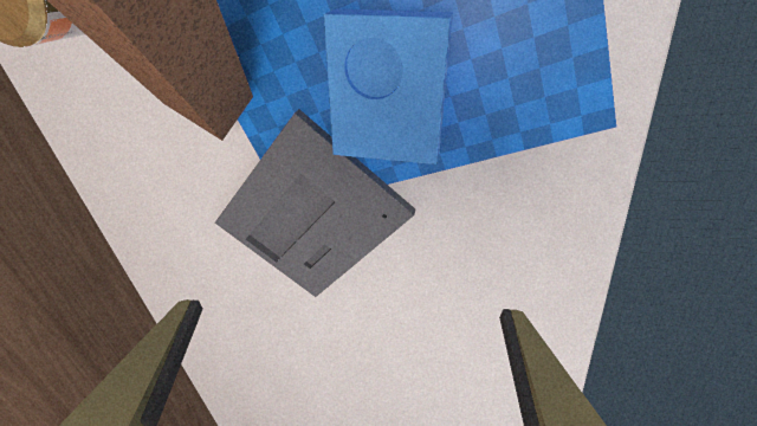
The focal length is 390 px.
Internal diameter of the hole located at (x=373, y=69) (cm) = 4.0
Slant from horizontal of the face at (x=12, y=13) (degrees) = 0
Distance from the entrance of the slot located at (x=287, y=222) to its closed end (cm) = 0.9
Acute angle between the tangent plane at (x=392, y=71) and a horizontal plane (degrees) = 0
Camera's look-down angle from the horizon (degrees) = 55
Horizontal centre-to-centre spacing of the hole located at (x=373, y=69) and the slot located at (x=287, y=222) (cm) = 17.3
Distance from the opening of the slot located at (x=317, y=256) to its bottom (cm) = 0.6
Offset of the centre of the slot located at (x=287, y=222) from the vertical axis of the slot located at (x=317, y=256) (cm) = 4.6
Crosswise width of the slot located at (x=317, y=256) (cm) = 0.8
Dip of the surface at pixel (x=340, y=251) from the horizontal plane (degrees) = 0
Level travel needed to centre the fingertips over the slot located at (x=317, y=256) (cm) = 19.0
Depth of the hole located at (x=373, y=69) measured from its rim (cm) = 0.6
